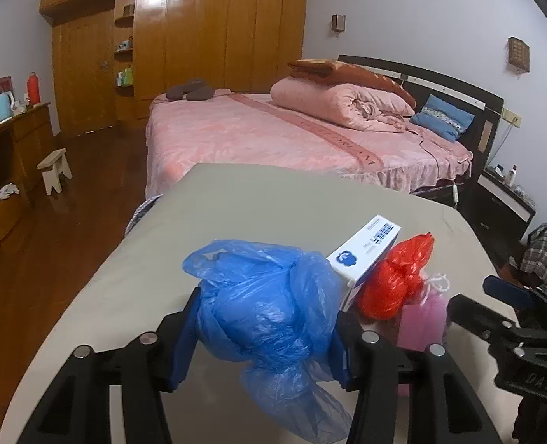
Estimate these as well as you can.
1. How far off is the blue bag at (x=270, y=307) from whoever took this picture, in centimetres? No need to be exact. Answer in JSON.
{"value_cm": 9}
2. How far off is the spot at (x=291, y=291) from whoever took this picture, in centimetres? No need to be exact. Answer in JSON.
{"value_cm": 10}
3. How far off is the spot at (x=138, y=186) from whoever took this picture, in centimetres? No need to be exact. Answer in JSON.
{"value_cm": 148}
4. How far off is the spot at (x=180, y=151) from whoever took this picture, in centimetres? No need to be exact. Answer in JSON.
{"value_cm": 61}
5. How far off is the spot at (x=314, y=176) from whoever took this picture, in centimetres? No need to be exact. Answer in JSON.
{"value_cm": 42}
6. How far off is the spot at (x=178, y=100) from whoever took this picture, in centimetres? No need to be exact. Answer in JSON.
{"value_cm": 143}
